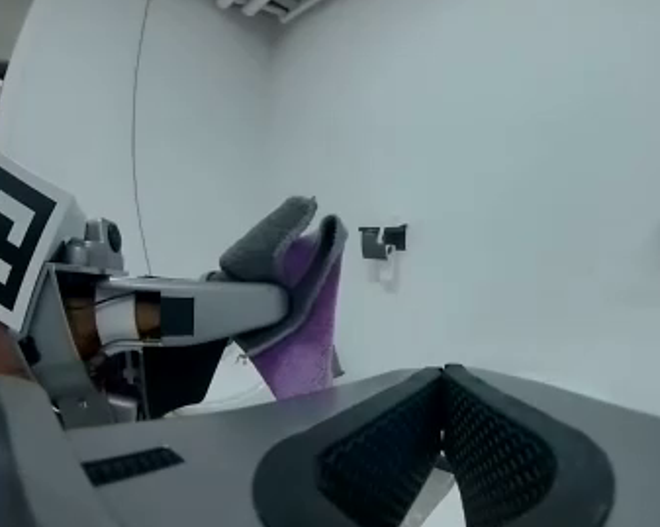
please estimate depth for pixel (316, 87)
Roughly 154.4 cm from the viewpoint.

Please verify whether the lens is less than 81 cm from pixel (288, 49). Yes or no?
no

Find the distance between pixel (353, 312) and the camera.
143.0 cm or so.

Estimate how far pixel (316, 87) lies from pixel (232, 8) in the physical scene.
That's roughly 95.7 cm.

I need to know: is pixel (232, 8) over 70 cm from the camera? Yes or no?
yes

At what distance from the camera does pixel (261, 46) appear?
The depth is 185.6 cm.

